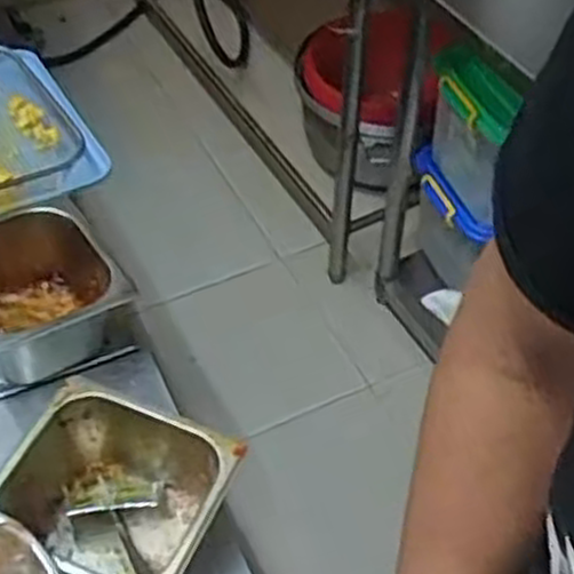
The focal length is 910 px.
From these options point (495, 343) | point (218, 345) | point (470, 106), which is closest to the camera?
point (495, 343)

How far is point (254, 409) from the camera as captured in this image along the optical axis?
1.875 m

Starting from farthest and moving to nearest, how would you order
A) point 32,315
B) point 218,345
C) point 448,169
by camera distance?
point 218,345
point 448,169
point 32,315

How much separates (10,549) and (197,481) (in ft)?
0.598

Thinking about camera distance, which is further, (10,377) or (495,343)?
(10,377)

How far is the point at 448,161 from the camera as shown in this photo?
1.643 metres

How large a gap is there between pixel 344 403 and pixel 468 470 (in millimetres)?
1335

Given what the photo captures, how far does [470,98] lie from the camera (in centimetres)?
148.4

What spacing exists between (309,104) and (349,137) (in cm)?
31.1

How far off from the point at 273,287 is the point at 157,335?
27.9cm

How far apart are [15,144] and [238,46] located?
1374mm

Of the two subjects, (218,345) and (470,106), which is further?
(218,345)

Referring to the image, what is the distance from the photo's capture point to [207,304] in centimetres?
196.1

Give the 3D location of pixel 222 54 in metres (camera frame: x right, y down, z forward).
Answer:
(-0.175, -0.627, 2.452)

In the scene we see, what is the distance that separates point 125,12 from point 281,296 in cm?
118.8

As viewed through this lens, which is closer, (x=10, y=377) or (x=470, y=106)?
(x=10, y=377)

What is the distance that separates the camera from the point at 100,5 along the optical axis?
2.640m

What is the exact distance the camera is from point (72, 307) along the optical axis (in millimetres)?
974

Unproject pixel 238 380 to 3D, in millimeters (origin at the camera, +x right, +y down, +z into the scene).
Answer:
(-102, 196, 1901)

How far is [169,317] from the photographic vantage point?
193.0cm

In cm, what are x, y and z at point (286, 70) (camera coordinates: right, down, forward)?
(-0.2, -59.0, 248.1)

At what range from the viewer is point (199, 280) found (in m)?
2.067

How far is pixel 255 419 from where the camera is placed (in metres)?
1.870
